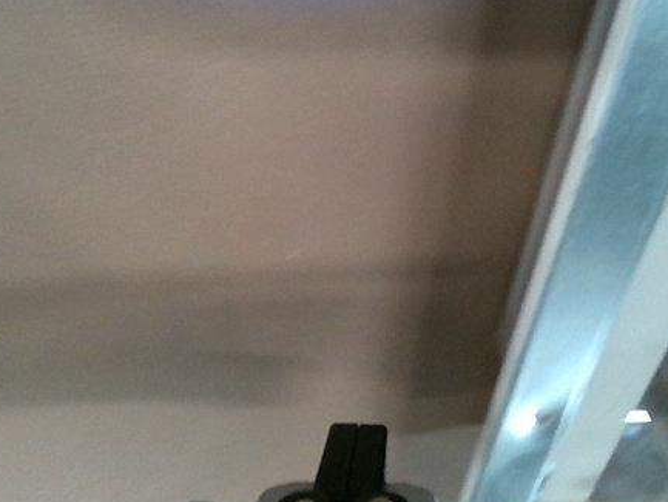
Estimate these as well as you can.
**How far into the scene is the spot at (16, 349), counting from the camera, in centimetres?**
The depth is 17.1 centimetres.

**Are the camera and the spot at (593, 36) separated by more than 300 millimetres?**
no

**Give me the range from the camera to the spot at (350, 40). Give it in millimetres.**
Roughly 128 millimetres.

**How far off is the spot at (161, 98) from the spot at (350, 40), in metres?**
It comes to 0.043 metres.

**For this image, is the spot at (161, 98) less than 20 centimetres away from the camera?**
yes

